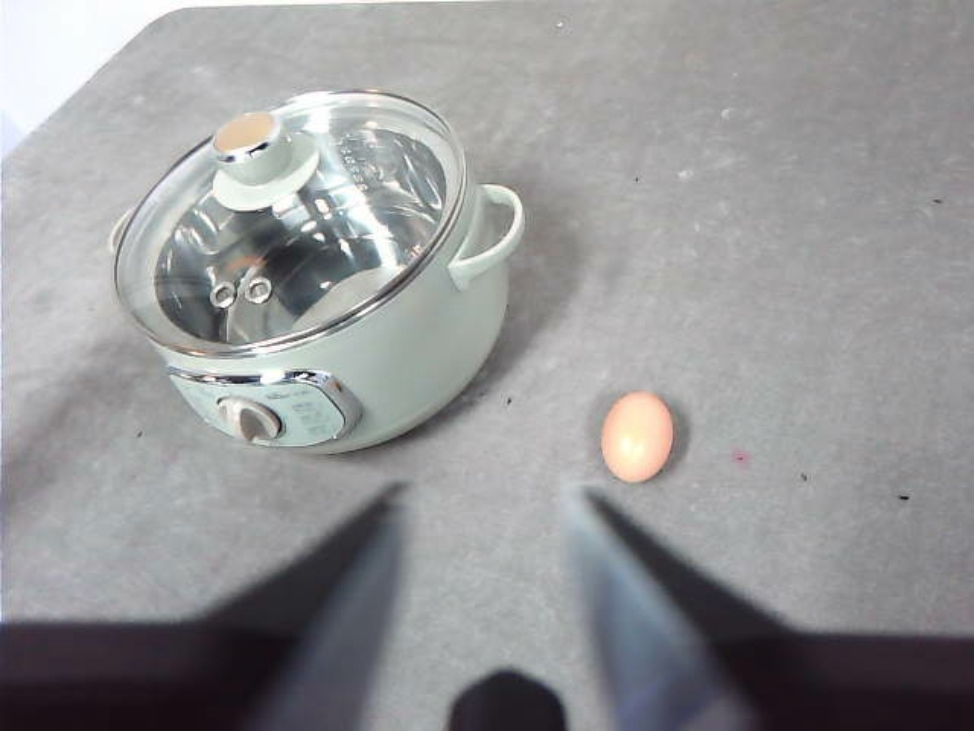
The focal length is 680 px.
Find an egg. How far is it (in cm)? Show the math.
Location: (636, 427)
Endpoints: (637, 392), (637, 482)
Apparent span = 482 − 392 = 90 px
True span ≈ 5.6 cm
Distance = focal length × true span ÷ apparent span = 680 × 5.6 ÷ 90 = 42.3 cm
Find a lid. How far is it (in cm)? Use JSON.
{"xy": [315, 201], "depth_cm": 51.5}
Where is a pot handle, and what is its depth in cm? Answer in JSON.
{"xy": [464, 270], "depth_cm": 40.9}
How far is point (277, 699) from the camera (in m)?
0.065
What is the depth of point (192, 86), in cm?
85.3
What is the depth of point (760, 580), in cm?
38.2
